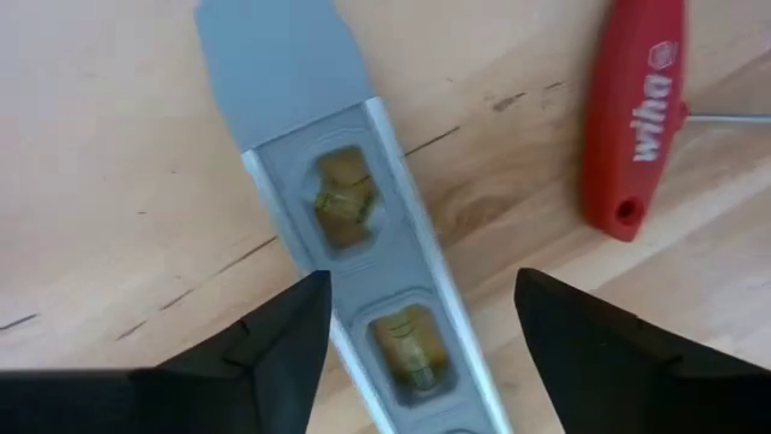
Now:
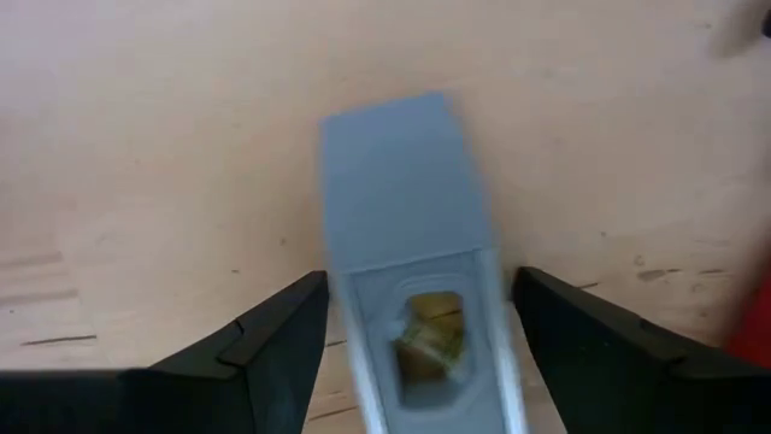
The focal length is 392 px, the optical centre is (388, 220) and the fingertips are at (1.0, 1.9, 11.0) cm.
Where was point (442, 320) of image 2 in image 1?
[356, 187]
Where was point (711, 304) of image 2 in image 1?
[562, 115]
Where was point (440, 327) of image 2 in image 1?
[354, 194]
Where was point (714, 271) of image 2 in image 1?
[555, 85]
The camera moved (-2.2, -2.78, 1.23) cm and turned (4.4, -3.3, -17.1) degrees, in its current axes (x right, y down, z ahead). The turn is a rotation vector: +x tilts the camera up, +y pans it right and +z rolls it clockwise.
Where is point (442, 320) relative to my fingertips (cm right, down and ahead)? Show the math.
Same point in image 1: (356, 187)
Lens distortion: small
Without the rotation = (356, 187) rotated by (-4.4, 3.3, 17.1) degrees = (385, 212)
Parallax in y = 212 - 320 = -108 px
Pixels from centre = 212 - 220 = -8 px
Depth = (focal length × move down - pixels from centre × move ahead) / parallax = (392 × (-2.78) - (-8) × 1.23) / (-108) = (-1089.76 - (-9.84)) / (-108) = -1079.92 / (-108) = 10.0 cm
Right of the camera = (x - centre x) × depth / focal length = (442 - 388) × 10.0 / 392 = 1.4 cm
Down from the camera = (y - centre y) × depth / focal length = (320 - 220) × 10.0 / 392 = 2.6 cm
From the fingertips = (right, down, depth) - fingertips = (1.4, 2.6, 10.0) - (1.0, 1.9, 11.0) = (0.4, 0.7, -1.0) cm
Would closing now pinch that exact spot? yes
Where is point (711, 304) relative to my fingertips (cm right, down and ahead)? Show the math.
Same point in image 1: (562, 115)
Lens distortion: small
Without the rotation = (562, 115) rotated by (-4.4, 3.3, 17.1) degrees = (607, 203)
Parallax in x = 607 - 711 = -104 px
Pixels from centre = 607 - 388 = 219 px
Depth = (focal length × move right - pixels from centre × move ahead) / parallax = (392 × (-2.2) - 219 × 1.23) / (-104) = (-862.4 - 269.37) / (-104) = -1131.77 / (-104) = 10.9 cm
Right of the camera = (x - centre x) × depth / focal length = (711 - 388) × 10.9 / 392 = 9.0 cm
Down from the camera = (y - centre y) × depth / focal length = (304 - 220) × 10.9 / 392 = 2.3 cm
From the fingertips = (right, down, depth) - fingertips = (9.0, 2.3, 10.9) - (1.0, 1.9, 11.0) = (8.0, 0.4, -0.1) cm
Would closing now pinch that exact spot? no
